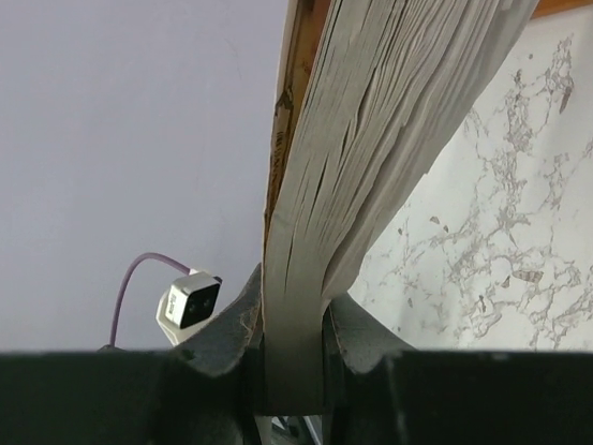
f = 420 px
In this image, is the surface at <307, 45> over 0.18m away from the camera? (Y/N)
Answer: N
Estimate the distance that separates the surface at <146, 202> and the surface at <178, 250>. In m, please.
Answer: approx 0.11m
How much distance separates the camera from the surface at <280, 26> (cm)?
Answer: Close to 71cm.
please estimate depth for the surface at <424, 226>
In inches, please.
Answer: Depth: 18in.
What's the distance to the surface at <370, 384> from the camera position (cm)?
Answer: 5cm or so.
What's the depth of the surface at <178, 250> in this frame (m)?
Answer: It's 0.77m away.
